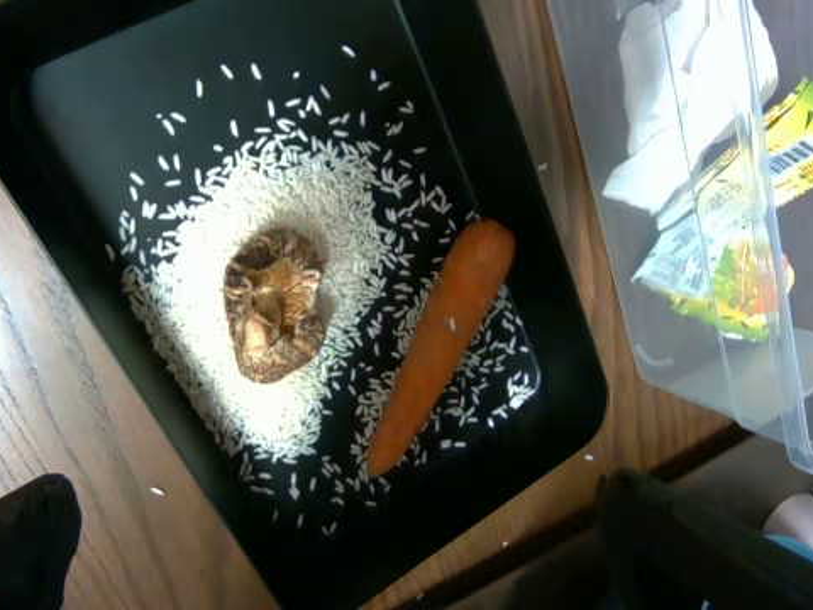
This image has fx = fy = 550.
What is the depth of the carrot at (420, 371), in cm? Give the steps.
True span ≈ 13.4 cm
Opposite edges: (368, 472), (498, 225)
Apparent span = √((498 − 368)² + (472 − 225)²) = 279 px
Depth = focal length × true span ÷ apparent span = 550 × 13.4 ÷ 279 = 26.4 cm
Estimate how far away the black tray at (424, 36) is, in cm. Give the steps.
True span ≈ 19.6 cm
Opposite edges: (110, 346), (504, 87)
Apparent span = √((504 − 110)² + (346 − 87)²) = 472 px
Depth = focal length × true span ÷ apparent span = 550 × 19.6 ÷ 472 = 22.8 cm
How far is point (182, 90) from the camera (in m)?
0.22
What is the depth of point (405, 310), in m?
0.27
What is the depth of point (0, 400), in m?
0.23
